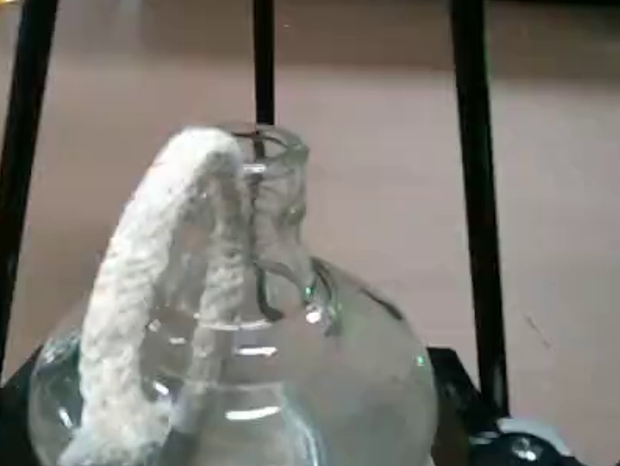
- If the camera faces along -z, as in OpenGL, which would have the larger z coordinate, the tripod at column 264, row 57 or the alcohol lamp at column 235, row 385? Answer in JSON.
- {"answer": "the alcohol lamp"}
- If the alcohol lamp at column 235, row 385 and the tripod at column 264, row 57 swapped places, would the alcohol lamp at column 235, row 385 look bigger to the camera afterward? Answer in JSON.
- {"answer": "no"}
